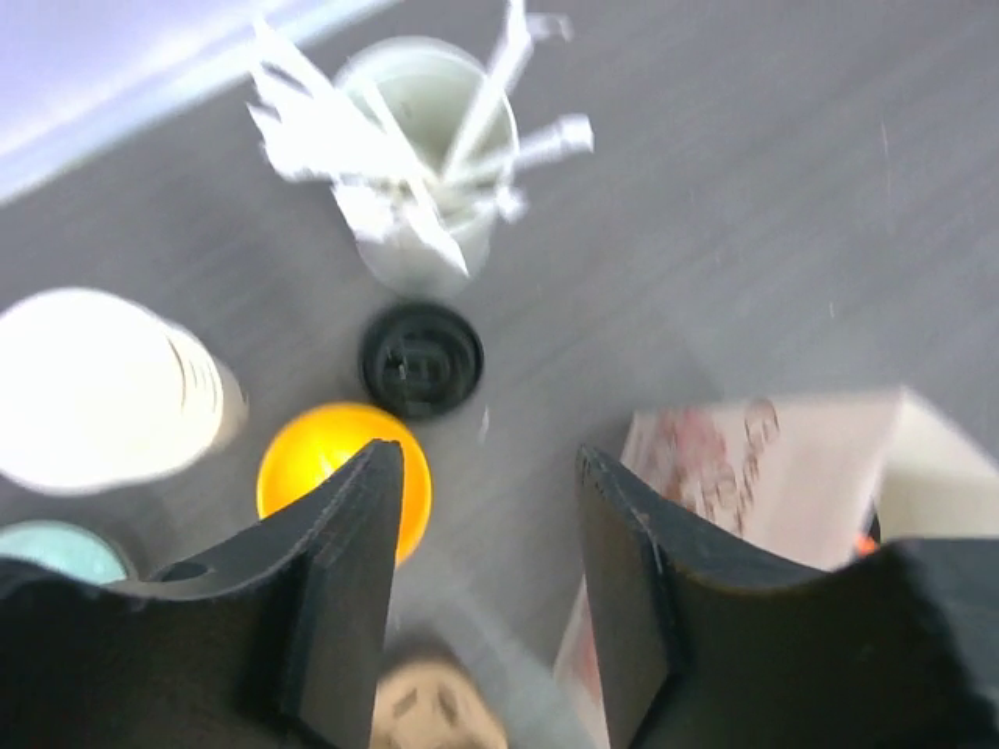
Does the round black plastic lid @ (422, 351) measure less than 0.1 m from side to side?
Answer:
Yes.
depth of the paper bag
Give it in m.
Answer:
Around 0.261 m.
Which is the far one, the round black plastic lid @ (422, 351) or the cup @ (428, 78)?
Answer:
The round black plastic lid.
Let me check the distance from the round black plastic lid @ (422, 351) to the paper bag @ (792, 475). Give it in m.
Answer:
Around 0.248 m.
